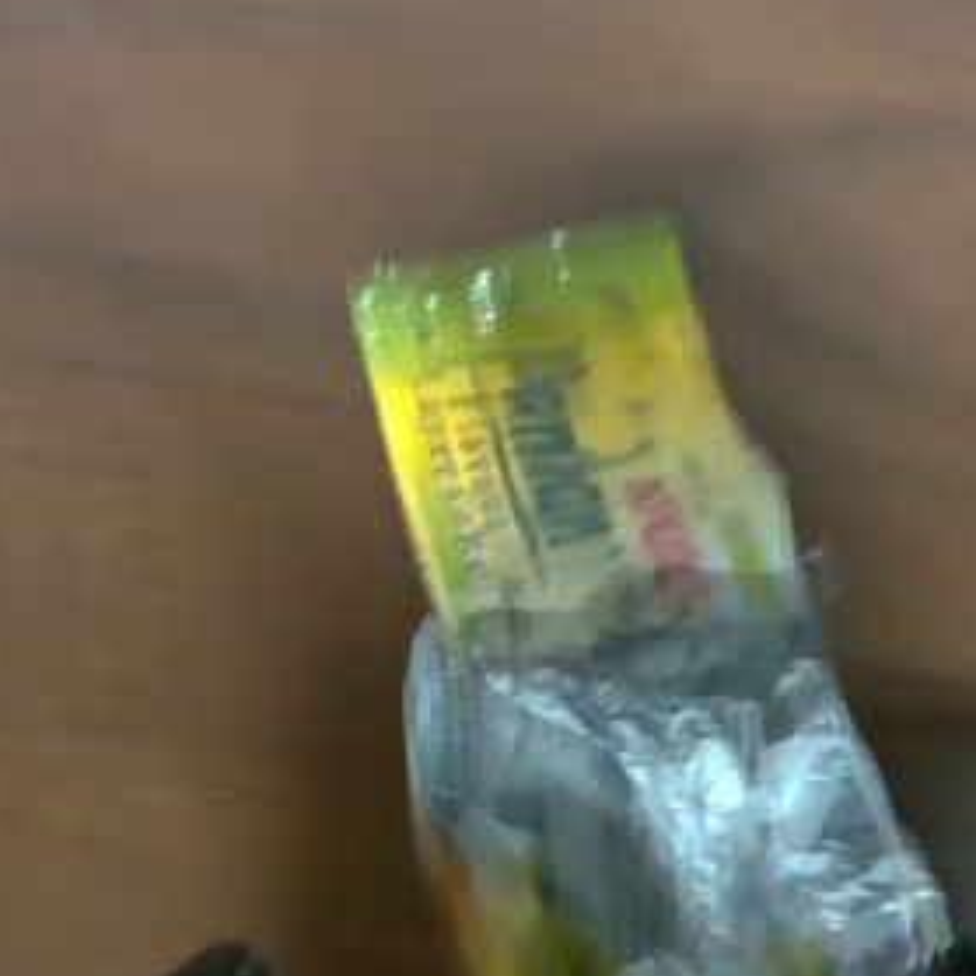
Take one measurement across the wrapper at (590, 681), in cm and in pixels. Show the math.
Actual size ≈ 5.8 cm
Edges: (410, 752), (811, 596)
Apparent size = √((811 - 410)² + (752 - 596)²) = 430 px
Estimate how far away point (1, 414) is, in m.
0.183
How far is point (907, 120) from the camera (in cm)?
22.4
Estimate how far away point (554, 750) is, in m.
0.144
